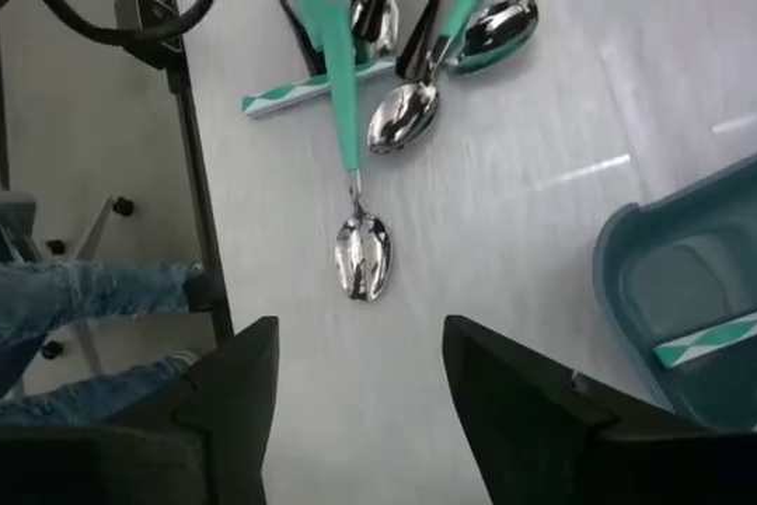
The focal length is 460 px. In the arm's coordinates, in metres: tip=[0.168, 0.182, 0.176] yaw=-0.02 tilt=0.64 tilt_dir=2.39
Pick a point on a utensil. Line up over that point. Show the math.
Utensil: pixel (408, 107)
Going straight down, the gripper lands at: (483, 301)
Offset right in the image ≈ -0.039 m
Offset up in the image ≈ 0.118 m
Image right, in the arm's axes = (cos(yaw), sin(yaw)) = (cos(-0.02), sin(-0.02)) = (1.000, -0.020)
Image up, in the arm's axes = (-sin(yaw), cos(yaw)) = (0.020, 1.000)
Move = offset right × image right + offset up × image up = -0.039 × (1.000, -0.020) + 0.118 × (0.020, 1.000) = (-0.037, 0.119) m
Target = tip + move = (0.168, 0.182) + (-0.037, 0.119) = (0.131, 0.301) m
Distance to move = √((-0.037)² + 0.119²) = 0.125 m
Lined up before moving (within 0.02 m)? 0.125 ≥ 0.02, so no
